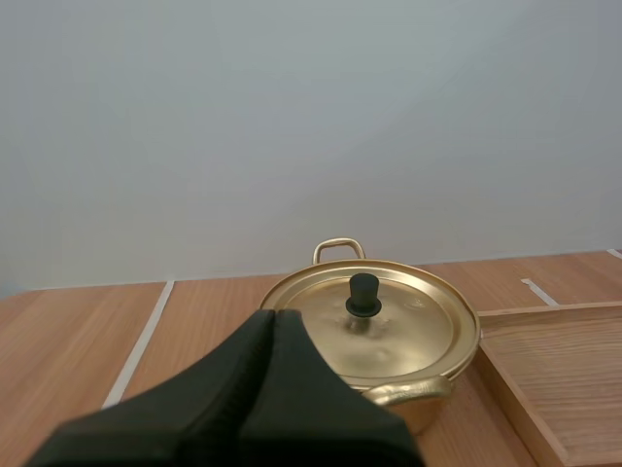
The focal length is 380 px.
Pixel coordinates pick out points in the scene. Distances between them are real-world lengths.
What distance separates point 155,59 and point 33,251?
282 millimetres

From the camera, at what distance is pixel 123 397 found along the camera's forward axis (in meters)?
0.315

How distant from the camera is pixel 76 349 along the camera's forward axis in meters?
0.373

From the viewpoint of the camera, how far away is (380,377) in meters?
0.235

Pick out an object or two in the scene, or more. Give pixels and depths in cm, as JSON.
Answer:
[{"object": "pot", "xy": [379, 336], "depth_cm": 26.7}]

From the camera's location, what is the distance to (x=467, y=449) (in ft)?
0.861

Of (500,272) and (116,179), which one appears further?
(500,272)

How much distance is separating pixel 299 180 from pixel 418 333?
0.247 m

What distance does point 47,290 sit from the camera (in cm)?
48.0

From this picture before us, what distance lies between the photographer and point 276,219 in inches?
18.62

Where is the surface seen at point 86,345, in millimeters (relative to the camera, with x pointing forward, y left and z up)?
(379, 235, -115)

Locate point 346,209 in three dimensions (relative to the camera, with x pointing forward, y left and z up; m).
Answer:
(0.476, -0.036, 0.029)

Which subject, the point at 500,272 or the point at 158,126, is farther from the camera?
the point at 500,272

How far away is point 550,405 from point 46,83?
0.550 metres

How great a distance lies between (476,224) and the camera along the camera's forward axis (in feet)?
1.636

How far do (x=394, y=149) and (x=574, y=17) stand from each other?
0.234 m

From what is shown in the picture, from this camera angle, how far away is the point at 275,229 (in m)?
0.478

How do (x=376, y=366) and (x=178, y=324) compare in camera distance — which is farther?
(x=178, y=324)
